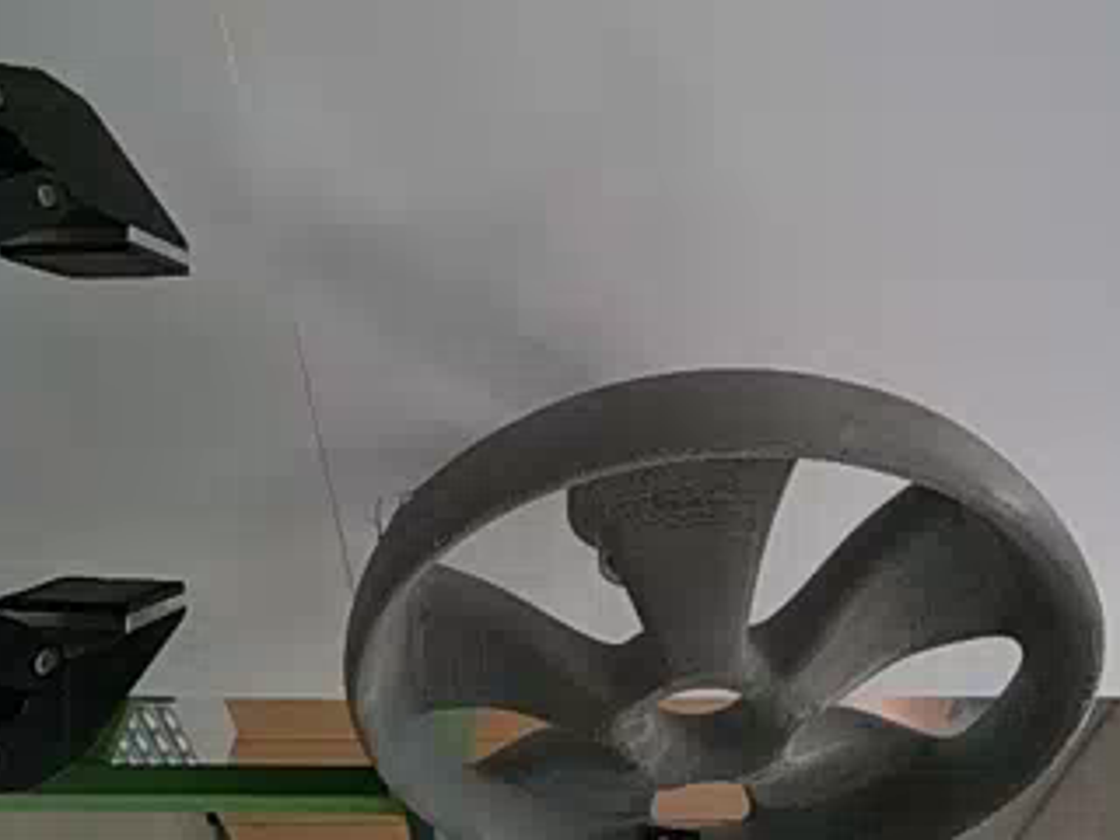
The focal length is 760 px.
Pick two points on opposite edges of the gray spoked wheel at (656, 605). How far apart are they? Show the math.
True span ~ 25.9 cm
Endpoints: (358, 605), (1097, 605)
Span in pixels = 1097 - 358 = 739 px
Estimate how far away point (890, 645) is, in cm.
29.8
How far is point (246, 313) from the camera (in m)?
0.459
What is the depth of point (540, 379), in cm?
47.8
